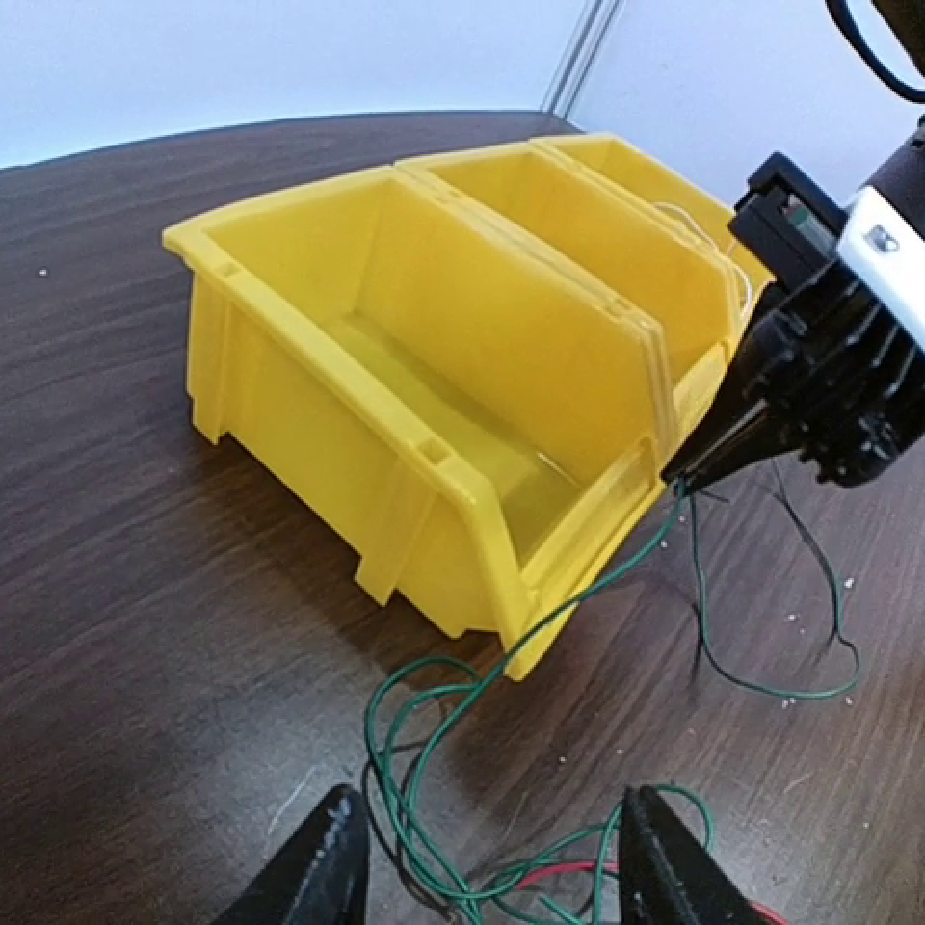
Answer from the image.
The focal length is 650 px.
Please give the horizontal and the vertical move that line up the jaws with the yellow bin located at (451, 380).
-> 2.0 centimeters to the left, 0.8 centimeters up
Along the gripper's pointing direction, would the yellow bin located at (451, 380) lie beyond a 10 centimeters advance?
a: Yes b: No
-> a: Yes
